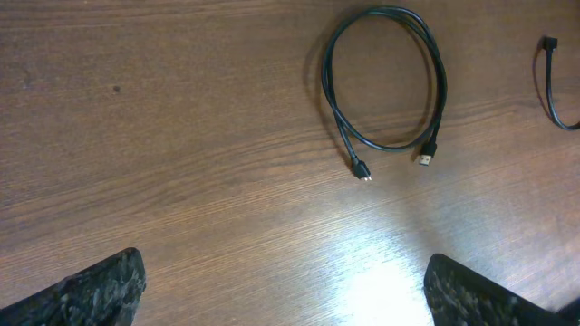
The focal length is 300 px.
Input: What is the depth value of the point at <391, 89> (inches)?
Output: 14.1
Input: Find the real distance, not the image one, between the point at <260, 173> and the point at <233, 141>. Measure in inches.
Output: 1.7
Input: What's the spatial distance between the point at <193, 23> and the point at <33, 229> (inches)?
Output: 9.1
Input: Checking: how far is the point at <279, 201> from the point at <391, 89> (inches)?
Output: 7.6
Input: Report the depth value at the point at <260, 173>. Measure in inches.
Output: 12.0
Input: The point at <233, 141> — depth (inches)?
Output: 11.6
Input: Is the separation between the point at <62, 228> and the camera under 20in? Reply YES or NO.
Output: YES
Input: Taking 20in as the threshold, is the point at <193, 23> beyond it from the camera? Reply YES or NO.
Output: NO
